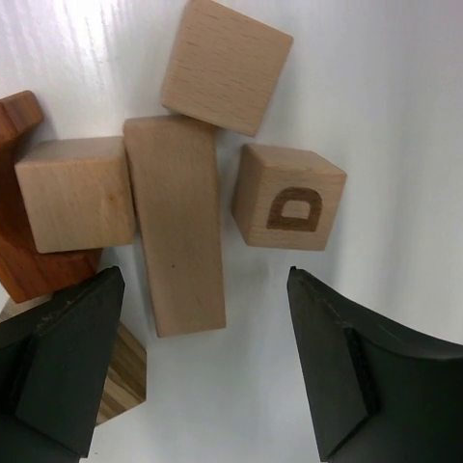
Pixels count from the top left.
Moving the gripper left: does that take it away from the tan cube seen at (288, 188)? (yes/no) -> Yes
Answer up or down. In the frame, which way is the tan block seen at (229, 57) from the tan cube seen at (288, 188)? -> Up
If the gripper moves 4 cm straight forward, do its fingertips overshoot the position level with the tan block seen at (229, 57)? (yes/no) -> Yes
